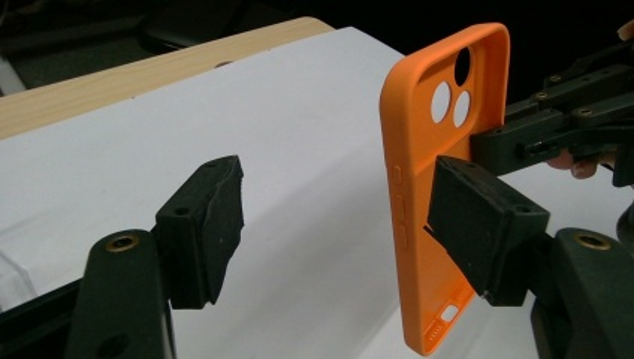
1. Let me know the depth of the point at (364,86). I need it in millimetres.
The depth is 456 mm.
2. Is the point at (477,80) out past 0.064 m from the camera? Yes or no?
Yes
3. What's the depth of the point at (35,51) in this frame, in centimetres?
It's about 137.8 cm away.
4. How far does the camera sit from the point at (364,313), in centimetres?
24.9 cm.
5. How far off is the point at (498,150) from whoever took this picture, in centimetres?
The point at (498,150) sits about 14.9 cm away.
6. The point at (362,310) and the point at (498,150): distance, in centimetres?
Roughly 16.0 cm in a straight line.
